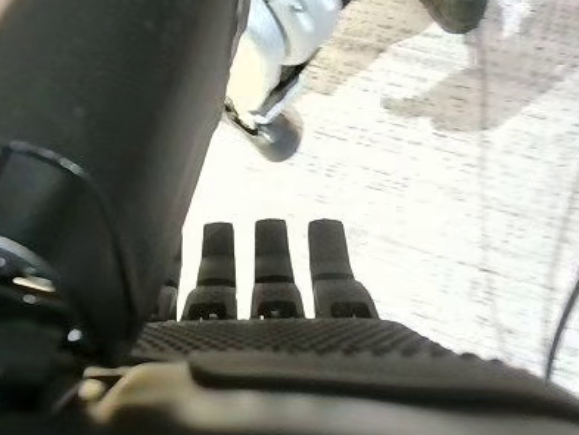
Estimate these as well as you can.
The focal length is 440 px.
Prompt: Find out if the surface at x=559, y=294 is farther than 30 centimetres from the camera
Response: yes

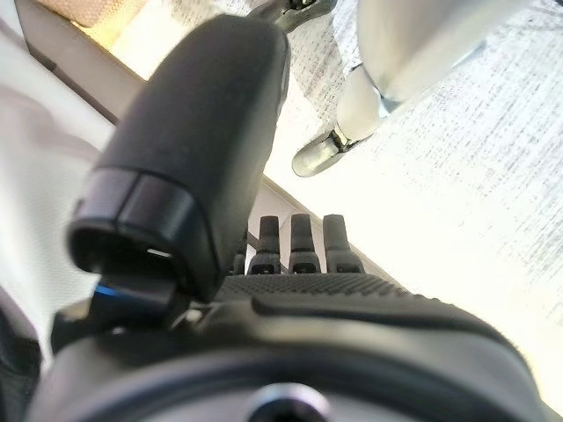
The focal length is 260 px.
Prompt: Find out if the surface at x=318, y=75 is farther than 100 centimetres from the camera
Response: no

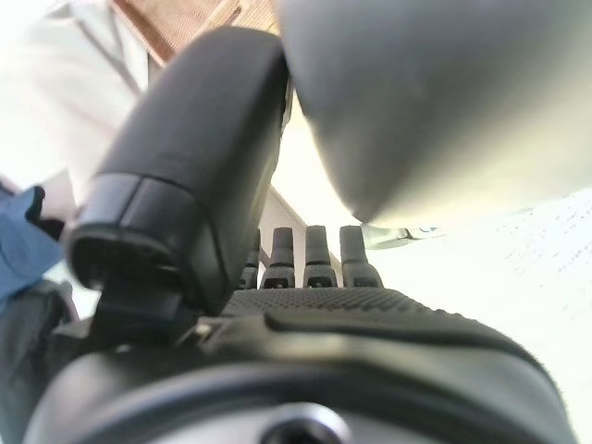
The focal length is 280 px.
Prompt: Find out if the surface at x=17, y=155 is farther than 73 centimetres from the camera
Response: no

